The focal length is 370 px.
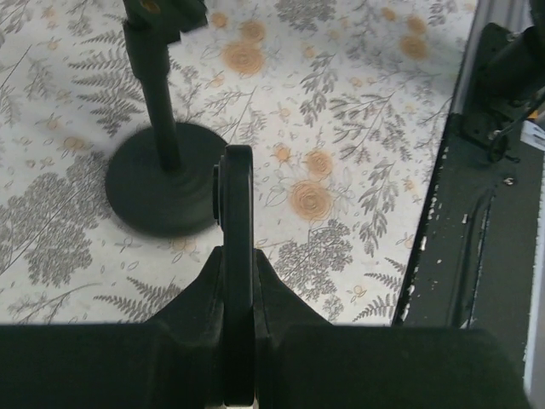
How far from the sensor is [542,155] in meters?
0.446

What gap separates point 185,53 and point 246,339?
0.356 metres

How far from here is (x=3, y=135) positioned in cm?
29.7

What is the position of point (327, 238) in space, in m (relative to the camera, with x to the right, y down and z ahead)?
(0.050, 0.031, 0.342)

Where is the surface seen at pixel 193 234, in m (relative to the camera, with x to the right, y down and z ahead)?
(-0.068, 0.026, 0.309)

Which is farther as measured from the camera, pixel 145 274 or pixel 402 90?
pixel 402 90

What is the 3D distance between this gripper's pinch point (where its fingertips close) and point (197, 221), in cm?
15.7

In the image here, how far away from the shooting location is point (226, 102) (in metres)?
0.367

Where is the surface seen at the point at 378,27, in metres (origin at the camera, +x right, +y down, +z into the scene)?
(0.130, -0.219, 0.463)

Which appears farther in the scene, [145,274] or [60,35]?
[60,35]

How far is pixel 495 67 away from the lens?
440mm

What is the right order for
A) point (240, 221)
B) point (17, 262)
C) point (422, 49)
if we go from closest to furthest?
point (240, 221)
point (17, 262)
point (422, 49)

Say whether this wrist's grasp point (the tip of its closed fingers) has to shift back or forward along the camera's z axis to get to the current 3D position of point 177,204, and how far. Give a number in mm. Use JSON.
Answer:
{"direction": "forward", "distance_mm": 146}

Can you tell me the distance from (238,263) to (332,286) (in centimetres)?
25.0

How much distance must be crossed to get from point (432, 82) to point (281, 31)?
0.191 m

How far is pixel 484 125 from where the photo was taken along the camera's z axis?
0.432 meters

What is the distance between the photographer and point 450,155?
16.27 inches

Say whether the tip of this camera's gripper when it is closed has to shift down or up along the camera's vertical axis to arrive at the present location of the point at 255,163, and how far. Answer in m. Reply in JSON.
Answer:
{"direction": "up", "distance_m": 0.060}

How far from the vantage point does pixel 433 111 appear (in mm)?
434

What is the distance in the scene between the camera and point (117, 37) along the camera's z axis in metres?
0.362

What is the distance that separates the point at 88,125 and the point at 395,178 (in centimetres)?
30.3

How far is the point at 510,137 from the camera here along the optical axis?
0.434 m

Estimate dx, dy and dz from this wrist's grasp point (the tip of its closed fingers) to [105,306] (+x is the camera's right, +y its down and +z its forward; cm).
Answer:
(-11.6, 5.8, 12.4)

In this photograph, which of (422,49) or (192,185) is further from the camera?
(422,49)

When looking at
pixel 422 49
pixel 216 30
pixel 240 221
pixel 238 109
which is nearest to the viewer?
pixel 240 221

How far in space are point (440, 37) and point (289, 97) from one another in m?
0.244

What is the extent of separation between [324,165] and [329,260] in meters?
0.096
